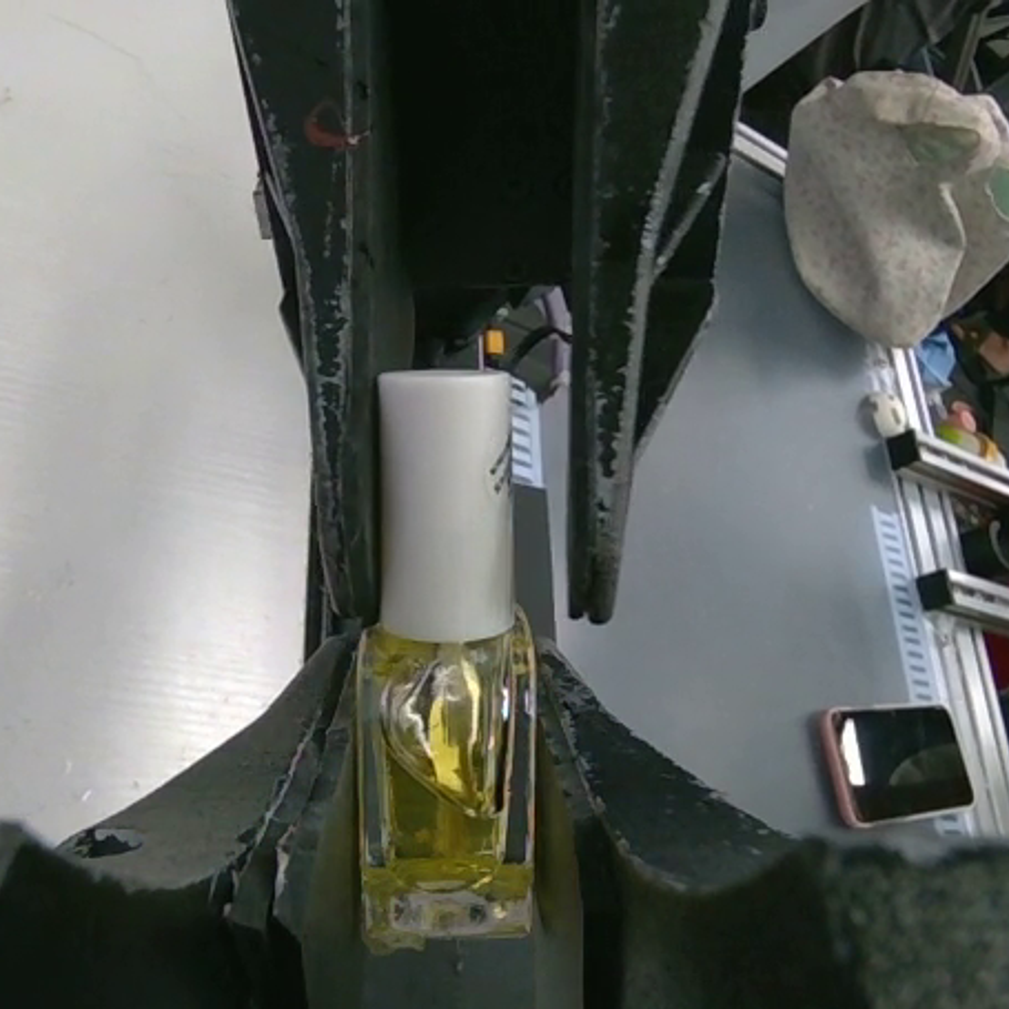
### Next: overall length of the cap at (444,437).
That's around 3.3 centimetres.

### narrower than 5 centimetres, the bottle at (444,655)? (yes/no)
Yes.

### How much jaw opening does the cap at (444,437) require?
1.6 centimetres wide.

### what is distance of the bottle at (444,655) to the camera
The camera is 11.8 centimetres from the bottle at (444,655).

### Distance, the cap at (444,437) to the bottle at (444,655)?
Around 2.6 centimetres.

